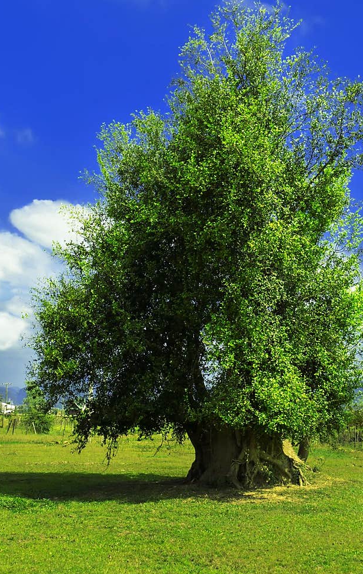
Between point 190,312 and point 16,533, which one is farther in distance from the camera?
point 190,312

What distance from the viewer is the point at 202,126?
84.7ft

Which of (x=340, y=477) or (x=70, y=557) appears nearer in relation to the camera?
(x=70, y=557)

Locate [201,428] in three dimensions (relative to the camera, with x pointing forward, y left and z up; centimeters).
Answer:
(2573, -92, -637)

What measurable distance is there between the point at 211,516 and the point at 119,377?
850 cm

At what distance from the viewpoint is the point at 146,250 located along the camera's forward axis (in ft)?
82.2

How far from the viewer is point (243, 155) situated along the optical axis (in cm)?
2281

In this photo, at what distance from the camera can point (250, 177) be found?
22.9 metres

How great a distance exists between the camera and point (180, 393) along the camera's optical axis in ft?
79.7

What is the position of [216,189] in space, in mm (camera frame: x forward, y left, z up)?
(23569, -1385, 3904)

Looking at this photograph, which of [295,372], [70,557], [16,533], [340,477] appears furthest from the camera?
[340,477]

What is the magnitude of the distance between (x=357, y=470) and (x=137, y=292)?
1855 centimetres

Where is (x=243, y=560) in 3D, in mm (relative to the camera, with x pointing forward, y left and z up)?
(12712, -1408, -6160)

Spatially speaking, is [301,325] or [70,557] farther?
[301,325]

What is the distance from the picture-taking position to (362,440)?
52.8 m

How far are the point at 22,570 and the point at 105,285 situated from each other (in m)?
14.2

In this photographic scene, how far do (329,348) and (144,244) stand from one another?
8883 millimetres

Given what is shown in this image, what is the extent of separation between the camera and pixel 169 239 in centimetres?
2508

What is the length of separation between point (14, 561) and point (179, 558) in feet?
11.9

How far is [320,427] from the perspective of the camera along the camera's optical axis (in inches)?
1015

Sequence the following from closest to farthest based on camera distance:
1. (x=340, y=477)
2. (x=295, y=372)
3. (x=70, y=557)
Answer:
(x=70, y=557) < (x=295, y=372) < (x=340, y=477)

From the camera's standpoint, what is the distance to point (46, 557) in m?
12.7

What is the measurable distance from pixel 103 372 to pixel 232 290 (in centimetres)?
697
